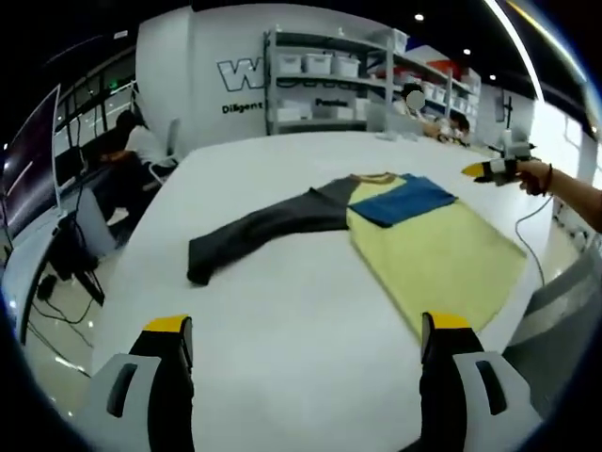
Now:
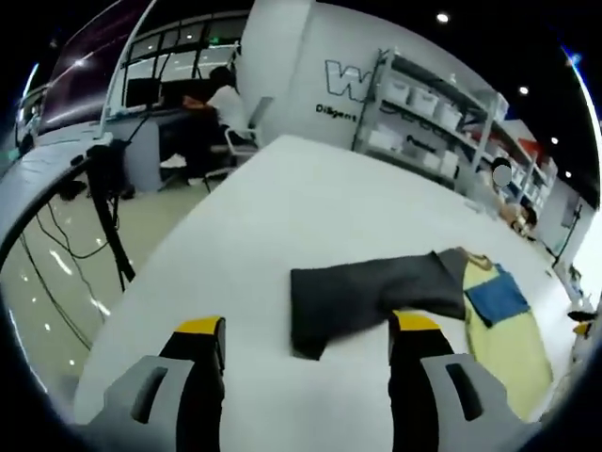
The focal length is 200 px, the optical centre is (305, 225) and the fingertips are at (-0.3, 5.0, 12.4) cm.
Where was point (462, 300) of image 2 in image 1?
[344, 214]
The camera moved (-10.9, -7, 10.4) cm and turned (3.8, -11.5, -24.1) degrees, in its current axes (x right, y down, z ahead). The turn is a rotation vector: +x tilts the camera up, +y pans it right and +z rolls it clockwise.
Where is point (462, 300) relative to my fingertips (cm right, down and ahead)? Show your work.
Match in image 1: (344, 214)
Lens distortion: too large to triangulate
Estimated depth ~ 21.9 cm
Right of the camera ~ 24.0 cm
Down from the camera ~ 11.5 cm
From the fingertips = (right, down, depth) - fingertips = (24.0, 11.5, 21.9) - (-0.3, 5.0, 12.4) = (24.3, 6.5, 9.5) cm
Is that point where the fingertips would close? no
